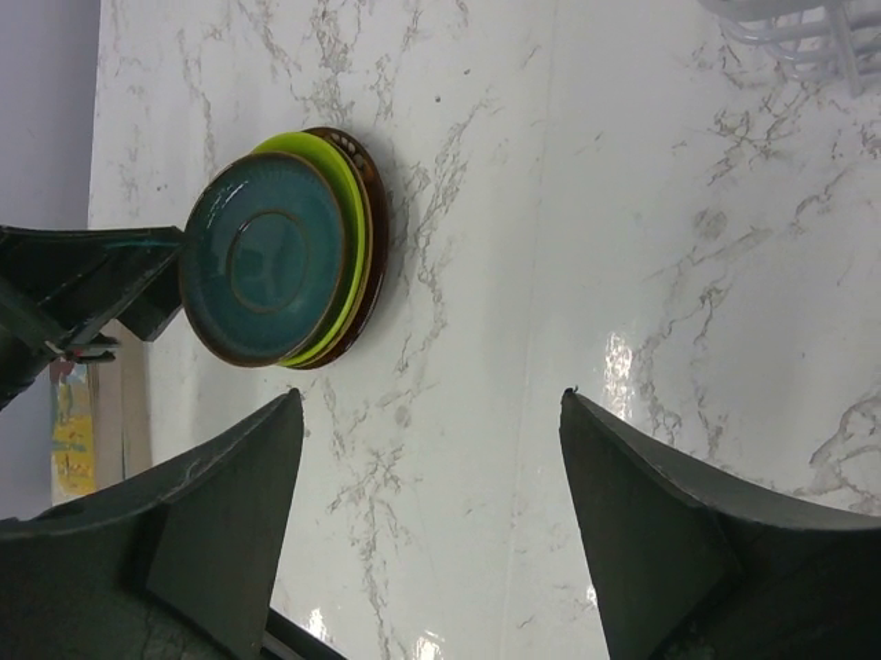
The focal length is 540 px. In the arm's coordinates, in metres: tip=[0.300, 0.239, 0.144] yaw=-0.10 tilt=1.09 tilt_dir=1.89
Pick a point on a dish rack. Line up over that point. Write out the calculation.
Dish rack: at (821, 40)
Going straight down, the gripper lands at: (603, 392)
Gap right in the picture ≈ 0.091 m
Gap up in the picture ≈ 0.134 m
Picture right, in the arm's axes = (cos(yaw), sin(yaw)) = (cos(-0.10), sin(-0.10)) = (0.995, -0.100)
Picture up, in the arm's axes = (-sin(yaw), cos(yaw)) = (0.100, 0.995)
Move = gap right · picture right + gap up · picture up = 0.091 · (0.995, -0.100) + 0.134 · (0.100, 0.995) = (0.104, 0.124) m
New position = tip + move = (0.300, 0.239) + (0.104, 0.124) = (0.404, 0.363) m
Length of the move = √(0.104² + 0.124²) = 0.162 m
Lined up already (within 0.02 m)? 0.162 ≥ 0.02, so no
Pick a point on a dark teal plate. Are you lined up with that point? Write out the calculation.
Dark teal plate: at (262, 261)
Going straight down, the gripper lands at: (603, 392)
Gap right in the picture ≈ -0.213 m
Gap up in the picture ≈ 0.084 m
Picture right, in the arm's axes = (cos(yaw), sin(yaw)) = (cos(-0.10), sin(-0.10)) = (0.995, -0.100)
Picture up, in the arm's axes = (-sin(yaw), cos(yaw)) = (0.100, 0.995)
Move = gap right · picture right + gap up · picture up = -0.213 · (0.995, -0.100) + 0.084 · (0.100, 0.995) = (-0.204, 0.105) m
New position = tip + move = (0.300, 0.239) + (-0.204, 0.105) = (0.096, 0.344) m
Length of the move = √((-0.204)² + 0.105²) = 0.229 m
Lined up (within 0.02 m)? 0.229 ≥ 0.02, so no
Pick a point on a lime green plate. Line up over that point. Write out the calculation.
Lime green plate: at (304, 145)
Going straight down, the gripper lands at: (603, 392)
Gap right in the picture ≈ -0.174 m
Gap up in the picture ≈ 0.154 m
Picture right, in the arm's axes = (cos(yaw), sin(yaw)) = (cos(-0.10), sin(-0.10)) = (0.995, -0.100)
Picture up, in the arm's axes = (-sin(yaw), cos(yaw)) = (0.100, 0.995)
Move = gap right · picture right + gap up · picture up = -0.174 · (0.995, -0.100) + 0.154 · (0.100, 0.995) = (-0.158, 0.171) m
New position = tip + move = (0.300, 0.239) + (-0.158, 0.171) = (0.142, 0.410) m
Length of the move = √((-0.158)² + 0.171²) = 0.233 m
Lined up already (within 0.02 m)? 0.233 ≥ 0.02, so no
